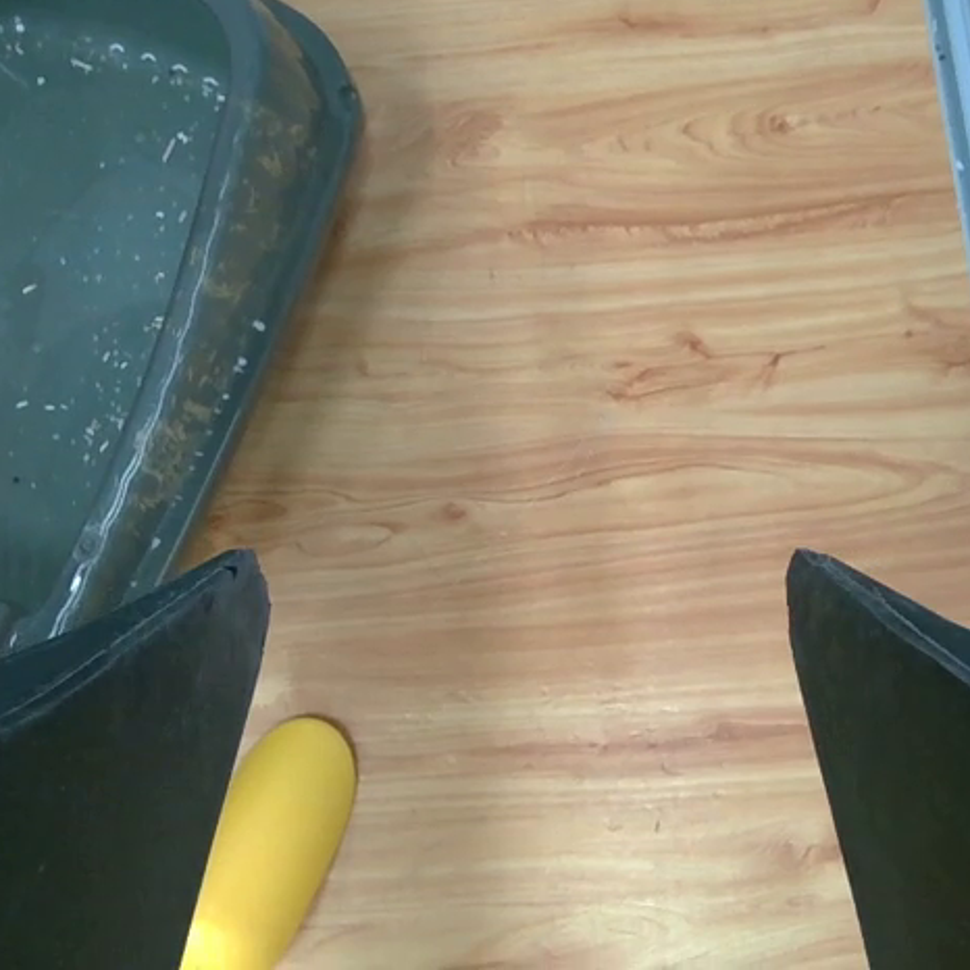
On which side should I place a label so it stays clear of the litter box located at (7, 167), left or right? right
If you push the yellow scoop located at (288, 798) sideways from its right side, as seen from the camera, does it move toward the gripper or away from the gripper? away from the gripper
